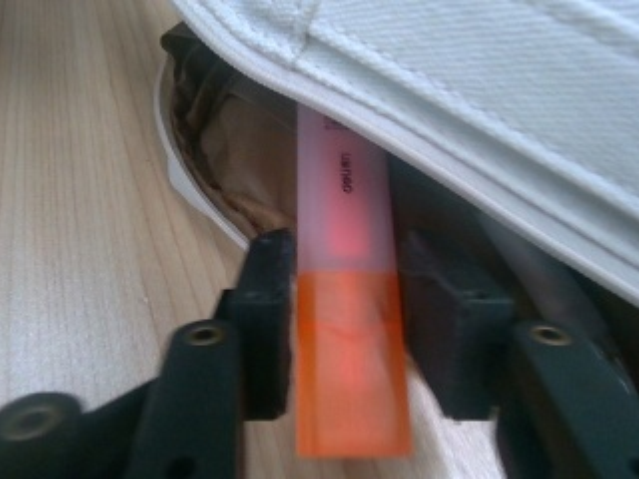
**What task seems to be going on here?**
Moving a marker into or out of a pouch

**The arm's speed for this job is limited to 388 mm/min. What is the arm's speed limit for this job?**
The arm's speed limit is 388 mm/min.

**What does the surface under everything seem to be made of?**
Wood or wood-look laminate

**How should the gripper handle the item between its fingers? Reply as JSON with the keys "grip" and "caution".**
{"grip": "gentle but firm, on both sides", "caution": "do not squeeze hard enough to crack the plastic or catch it on the fabric edge"}

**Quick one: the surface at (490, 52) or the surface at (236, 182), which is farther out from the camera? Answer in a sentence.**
The surface at (236, 182) is further.

